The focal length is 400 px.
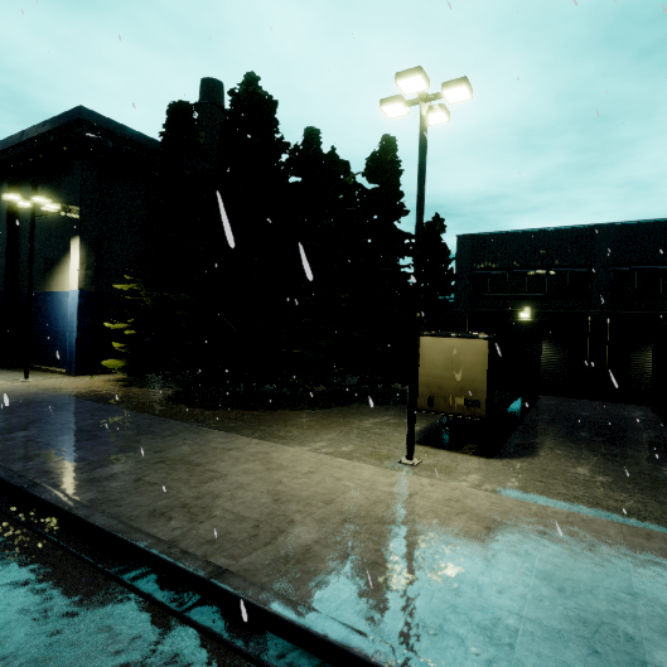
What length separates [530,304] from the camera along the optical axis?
2425 centimetres

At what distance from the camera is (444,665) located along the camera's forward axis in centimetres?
413

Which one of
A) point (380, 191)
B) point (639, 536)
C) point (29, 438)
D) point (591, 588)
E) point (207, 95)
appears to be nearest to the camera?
point (591, 588)

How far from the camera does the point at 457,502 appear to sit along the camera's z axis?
26.4 feet

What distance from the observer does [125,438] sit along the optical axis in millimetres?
12151

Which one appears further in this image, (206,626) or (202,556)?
(202,556)

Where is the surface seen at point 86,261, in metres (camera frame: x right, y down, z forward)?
(-14.98, -4.40, 25.81)

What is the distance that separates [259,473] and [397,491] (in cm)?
322

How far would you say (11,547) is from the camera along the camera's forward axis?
6831mm

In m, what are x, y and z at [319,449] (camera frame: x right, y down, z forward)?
(-0.35, 3.41, 11.94)

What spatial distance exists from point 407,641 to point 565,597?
236 centimetres

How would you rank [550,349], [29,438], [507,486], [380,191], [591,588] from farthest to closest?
[550,349], [380,191], [29,438], [507,486], [591,588]

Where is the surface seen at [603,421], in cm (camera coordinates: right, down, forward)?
(1171, 382, 1667)

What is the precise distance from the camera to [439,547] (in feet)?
20.9

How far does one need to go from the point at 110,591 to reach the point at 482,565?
5234mm

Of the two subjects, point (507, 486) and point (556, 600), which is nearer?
point (556, 600)

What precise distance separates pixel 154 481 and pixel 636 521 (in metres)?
9.94

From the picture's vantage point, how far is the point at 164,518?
727 cm

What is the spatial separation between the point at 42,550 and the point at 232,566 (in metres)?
3.30

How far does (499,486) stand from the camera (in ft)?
30.7

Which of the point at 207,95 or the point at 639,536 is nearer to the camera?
the point at 639,536

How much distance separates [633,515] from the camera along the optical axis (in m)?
7.92

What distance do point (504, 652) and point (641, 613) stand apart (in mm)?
2097
